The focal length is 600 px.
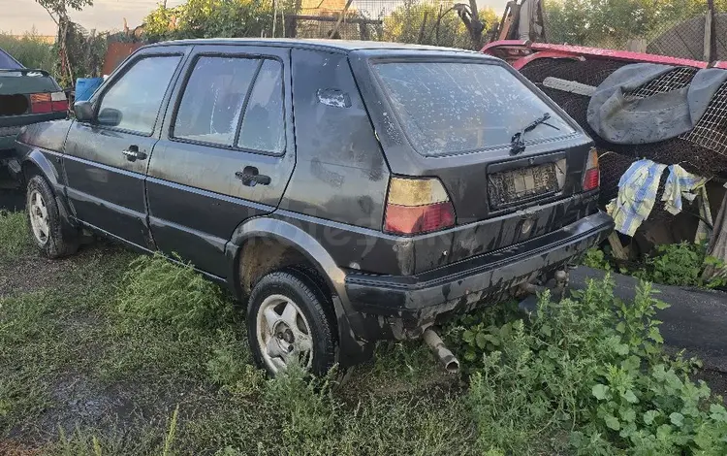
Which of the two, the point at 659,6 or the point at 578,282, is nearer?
the point at 578,282

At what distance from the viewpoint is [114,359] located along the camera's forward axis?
3.44m

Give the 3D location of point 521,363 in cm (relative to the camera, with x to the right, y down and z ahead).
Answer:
(76, 65, 289)

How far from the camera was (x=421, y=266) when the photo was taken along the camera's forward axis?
2.61 meters

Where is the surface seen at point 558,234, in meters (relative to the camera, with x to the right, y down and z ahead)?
(1.05, 0.03, 3.23)

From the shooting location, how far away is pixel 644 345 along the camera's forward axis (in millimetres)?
3334

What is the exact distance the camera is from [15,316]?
154 inches

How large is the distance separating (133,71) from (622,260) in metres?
4.11

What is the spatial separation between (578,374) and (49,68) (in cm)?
1493

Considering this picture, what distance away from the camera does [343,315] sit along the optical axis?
9.13 feet

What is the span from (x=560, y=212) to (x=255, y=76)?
1807 millimetres

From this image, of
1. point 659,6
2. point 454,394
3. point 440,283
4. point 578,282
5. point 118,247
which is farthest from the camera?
point 659,6

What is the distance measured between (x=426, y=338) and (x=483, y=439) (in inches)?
20.5

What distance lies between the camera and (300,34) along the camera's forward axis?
38.6 feet

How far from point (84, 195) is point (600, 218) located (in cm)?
352

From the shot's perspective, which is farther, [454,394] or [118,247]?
[118,247]

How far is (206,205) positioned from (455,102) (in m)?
1.46

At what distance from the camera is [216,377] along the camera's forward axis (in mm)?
3209

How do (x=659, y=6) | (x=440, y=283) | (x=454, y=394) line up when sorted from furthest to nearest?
(x=659, y=6)
(x=454, y=394)
(x=440, y=283)

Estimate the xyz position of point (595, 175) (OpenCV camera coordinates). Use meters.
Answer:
(1.35, -0.31, 3.51)

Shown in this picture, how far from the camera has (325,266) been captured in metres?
2.76

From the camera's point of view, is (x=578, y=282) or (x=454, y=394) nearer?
(x=454, y=394)

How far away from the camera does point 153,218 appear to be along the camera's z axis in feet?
12.4
